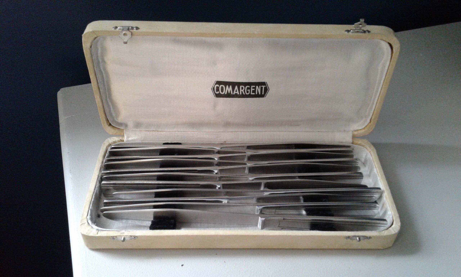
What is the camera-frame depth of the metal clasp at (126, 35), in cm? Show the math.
Edge pixels: (113, 28), (139, 28)
Actual span across the line of sight ≈ 2.2 cm
Span in pixels = 139 - 113 = 26 px
Focal length ≈ 380 px
Depth = focal length * actual span / span in pixels = 380 * 2.2 / 26 = 32.2 cm
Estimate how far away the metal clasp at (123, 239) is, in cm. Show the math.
Edge pixels: (110, 238), (137, 238)
Actual span across the line of sight ≈ 2.2 cm
Span in pixels = 137 - 110 = 27 px
Depth = focal length * actual span / span in pixels = 380 * 2.2 / 27 = 31.0 cm
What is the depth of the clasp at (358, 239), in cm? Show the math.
Edge pixels: (345, 238), (370, 238)
Actual span across the line of sight ≈ 2.1 cm
Span in pixels = 370 - 345 = 25 px
Depth = focal length * actual span / span in pixels = 380 * 2.1 / 25 = 31.9 cm
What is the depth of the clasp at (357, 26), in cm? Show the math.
Edge pixels: (344, 31), (370, 31)
Actual span across the line of sight ≈ 2.1 cm
Span in pixels = 370 - 344 = 26 px
Depth = focal length * actual span / span in pixels = 380 * 2.1 / 26 = 30.7 cm
